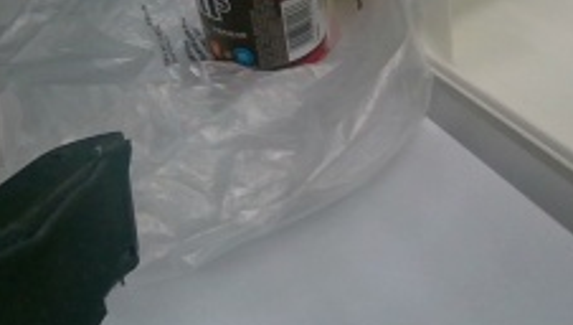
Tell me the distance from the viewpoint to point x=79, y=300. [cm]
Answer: Approximately 7.5 centimeters
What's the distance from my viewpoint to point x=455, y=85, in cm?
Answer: Approximately 23.1 centimeters
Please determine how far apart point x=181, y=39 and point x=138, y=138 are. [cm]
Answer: Approximately 11.3 centimeters
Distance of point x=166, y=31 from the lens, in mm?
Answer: Approximately 323 millimeters
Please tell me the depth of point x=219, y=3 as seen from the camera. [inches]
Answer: Approximately 10.1 inches
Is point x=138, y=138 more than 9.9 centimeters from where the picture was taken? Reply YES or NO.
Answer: YES
